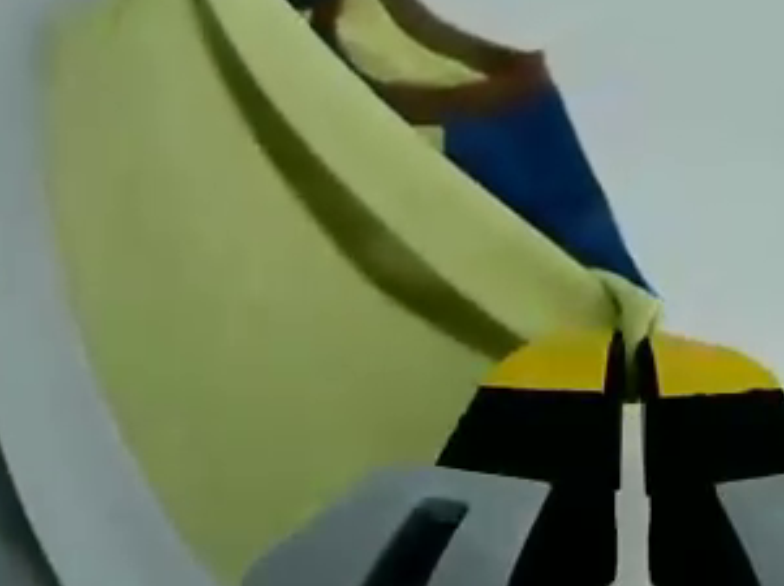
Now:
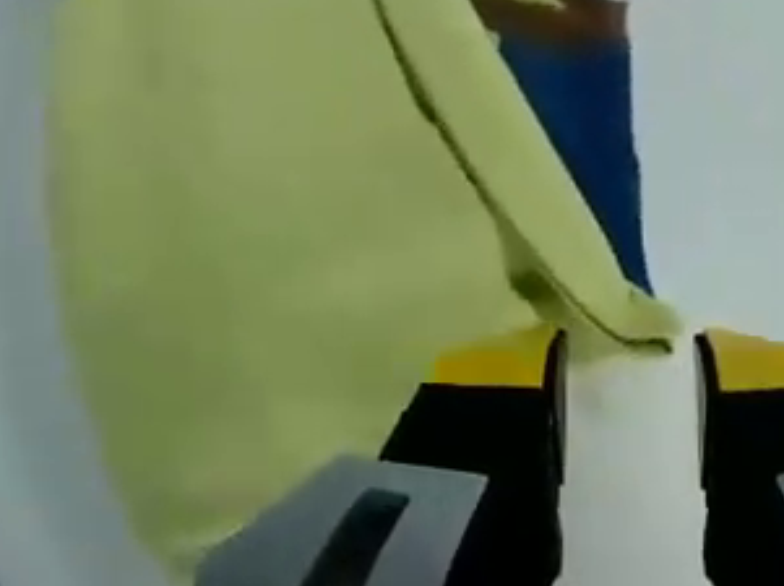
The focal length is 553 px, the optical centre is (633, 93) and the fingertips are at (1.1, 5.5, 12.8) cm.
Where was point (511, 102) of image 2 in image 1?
[456, 186]
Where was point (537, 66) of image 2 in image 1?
[480, 139]
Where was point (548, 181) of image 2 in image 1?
[510, 242]
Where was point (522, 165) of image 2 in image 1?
[480, 239]
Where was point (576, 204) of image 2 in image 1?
[546, 251]
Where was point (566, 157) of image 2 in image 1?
[526, 213]
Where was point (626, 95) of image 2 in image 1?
[569, 132]
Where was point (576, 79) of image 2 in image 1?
[519, 137]
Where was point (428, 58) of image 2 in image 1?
[364, 178]
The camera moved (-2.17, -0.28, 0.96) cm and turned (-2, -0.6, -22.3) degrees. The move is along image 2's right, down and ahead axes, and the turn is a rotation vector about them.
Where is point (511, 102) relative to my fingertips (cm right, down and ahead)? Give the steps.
Match in image 1: (456, 186)
Lens distortion: too large to triangulate
Depth ≈ 17.8 cm
Right of the camera = (x − centre x) × depth / focal length = (511 − 633) × 17.8 / 553 = -3.9 cm
Down from the camera = (y − centre y) × depth / focal length = (102 − 93) × 17.8 / 553 = 0.3 cm
From the fingertips = (right, down, depth) − fingertips = (-3.9, 0.3, 17.8) − (1.1, 5.5, 12.8) = (-5.0, -5.2, 5.0) cm
Between the fingers? no
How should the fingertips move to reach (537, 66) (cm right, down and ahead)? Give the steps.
Match in image 1: (480, 139)
Lens distortion: small
Without the rotation = (480, 139) rotated by (2, 0.6, 22.3) degrees = (484, 60)
Shift in x = 484 − 537 = -53 px
Pixels from centre = 484 − 633 = -149 px
Depth = (focal length × move right − pixels from centre × move ahead) / shift = (553 × (-2.17) − (-149) × 0.96) / (-53) = (-1200.01 − (-143.04)) / (-53) = -1056.97 / (-53) = 19.9 cm
Right of the camera = (x − centre x) × depth / focal length = (537 − 633) × 19.9 / 553 = -3.5 cm
Down from the camera = (y − centre y) × depth / focal length = (66 − 93) × 19.9 / 553 = -1.0 cm
From the fingertips = (right, down, depth) − fingertips = (-3.5, -1.0, 19.9) − (1.1, 5.5, 12.8) = (-4.6, -6.5, 7.1) cm
Between the fingers? no
